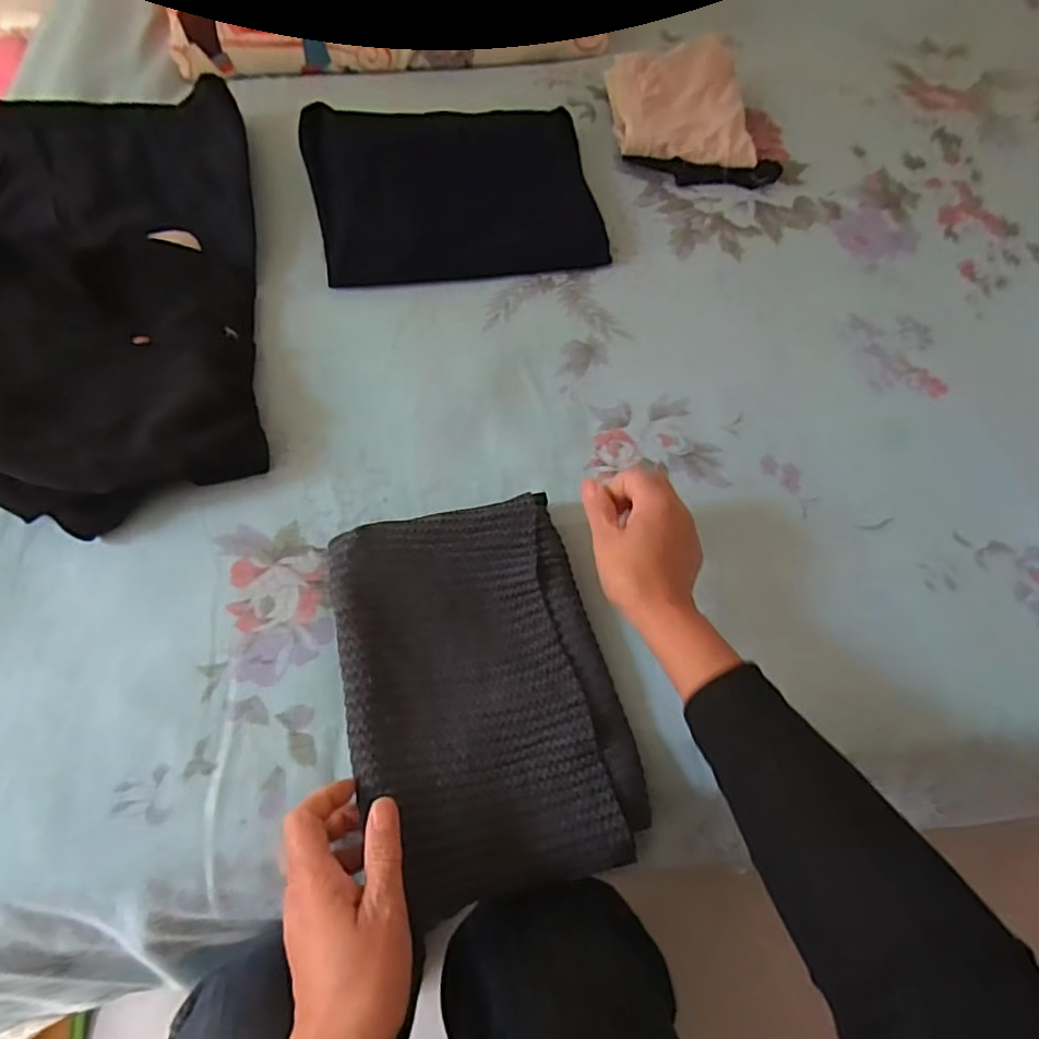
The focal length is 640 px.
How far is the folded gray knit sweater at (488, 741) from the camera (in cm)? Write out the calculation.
Opposite edges: (411, 520), (535, 886)
Actual span ≈ 27.3 cm
Span in pixels = √((535 − 411)² + (886 − 520)²) = 386 px
Distance from the camera = focal length × actual span / span in pixels = 640 × 27.3 / 386 = 45.3 cm
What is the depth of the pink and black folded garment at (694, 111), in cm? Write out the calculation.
Opposite edges: (613, 127), (778, 127)
Actual span ≈ 20.9 cm
Span in pixels = 778 − 613 = 165 px
Distance from the camera = focal length × actual span / span in pixels = 640 × 20.9 / 165 = 81.1 cm
